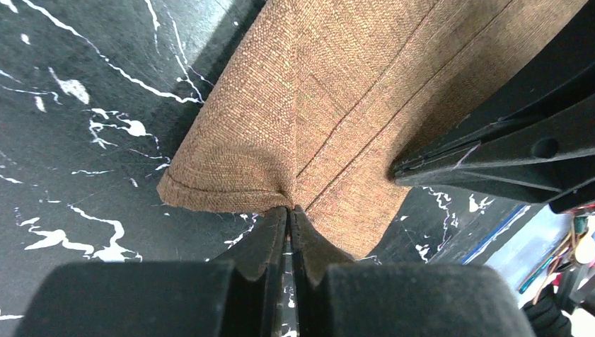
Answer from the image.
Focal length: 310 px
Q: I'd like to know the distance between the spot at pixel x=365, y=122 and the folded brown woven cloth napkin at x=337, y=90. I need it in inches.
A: 1.1 inches
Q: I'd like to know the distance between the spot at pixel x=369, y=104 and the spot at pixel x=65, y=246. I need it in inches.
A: 5.9 inches
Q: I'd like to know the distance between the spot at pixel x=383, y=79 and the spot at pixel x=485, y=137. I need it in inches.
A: 2.3 inches
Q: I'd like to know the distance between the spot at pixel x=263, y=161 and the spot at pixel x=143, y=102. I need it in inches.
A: 2.0 inches
